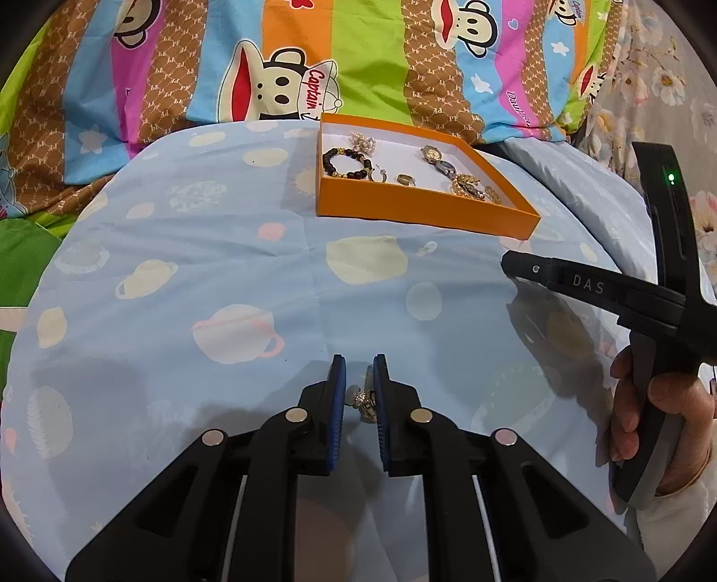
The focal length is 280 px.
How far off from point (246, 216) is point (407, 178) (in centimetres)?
16.4

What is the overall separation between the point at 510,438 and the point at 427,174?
0.289m

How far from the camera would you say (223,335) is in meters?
0.126

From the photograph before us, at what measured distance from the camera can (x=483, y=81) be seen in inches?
17.96

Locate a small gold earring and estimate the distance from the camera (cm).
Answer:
[364,399], 11.9 cm

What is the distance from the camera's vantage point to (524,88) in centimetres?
50.4

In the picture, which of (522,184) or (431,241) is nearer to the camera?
(431,241)

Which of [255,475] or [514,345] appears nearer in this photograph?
[255,475]

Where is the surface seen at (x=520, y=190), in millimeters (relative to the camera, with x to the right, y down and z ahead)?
(238, -149, 335)

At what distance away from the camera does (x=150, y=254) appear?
0.148 metres

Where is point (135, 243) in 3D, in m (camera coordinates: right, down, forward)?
(-0.163, -0.035, 0.152)

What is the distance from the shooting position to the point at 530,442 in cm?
11.1

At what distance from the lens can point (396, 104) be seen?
0.432 m

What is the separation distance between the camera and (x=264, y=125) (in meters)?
0.323

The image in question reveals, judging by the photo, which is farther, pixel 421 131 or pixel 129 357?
pixel 421 131

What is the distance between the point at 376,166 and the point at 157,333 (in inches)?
10.05

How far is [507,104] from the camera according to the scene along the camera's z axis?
494 millimetres

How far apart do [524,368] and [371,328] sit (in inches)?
3.87
